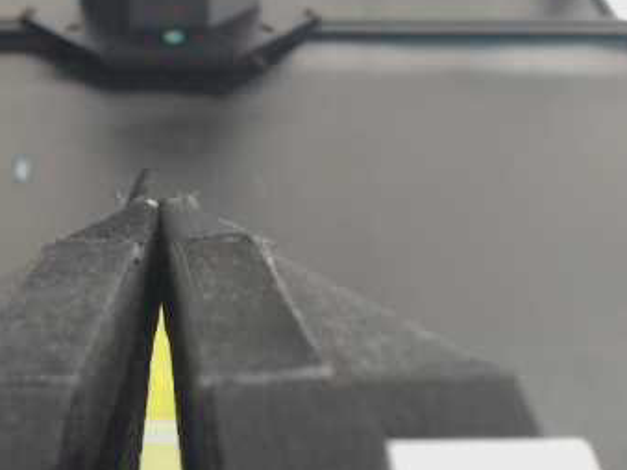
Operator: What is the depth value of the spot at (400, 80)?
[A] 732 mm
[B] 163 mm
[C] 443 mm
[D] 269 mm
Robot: A
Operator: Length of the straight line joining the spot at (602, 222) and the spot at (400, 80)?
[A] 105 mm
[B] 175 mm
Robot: B
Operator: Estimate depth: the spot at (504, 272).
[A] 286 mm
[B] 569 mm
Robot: B
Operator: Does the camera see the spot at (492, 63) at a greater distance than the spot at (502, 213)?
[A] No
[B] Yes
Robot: B
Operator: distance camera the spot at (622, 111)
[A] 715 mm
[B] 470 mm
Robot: A
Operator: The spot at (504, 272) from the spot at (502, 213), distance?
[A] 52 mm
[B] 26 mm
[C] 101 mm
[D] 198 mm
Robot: A
